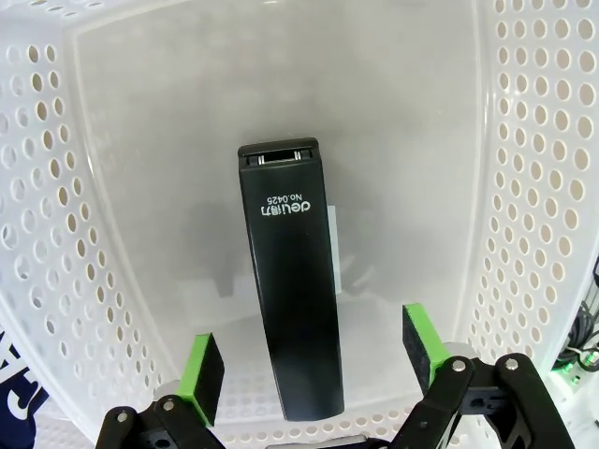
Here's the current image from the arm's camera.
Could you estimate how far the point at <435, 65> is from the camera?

About 142 mm.

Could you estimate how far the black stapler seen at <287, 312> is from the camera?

About 144 mm.

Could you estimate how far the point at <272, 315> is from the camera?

About 143 mm.

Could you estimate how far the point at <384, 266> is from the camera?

About 182 mm.

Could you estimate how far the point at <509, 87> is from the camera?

About 127 mm.

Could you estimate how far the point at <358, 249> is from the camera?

About 175 mm.

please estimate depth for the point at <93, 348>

About 130 mm.

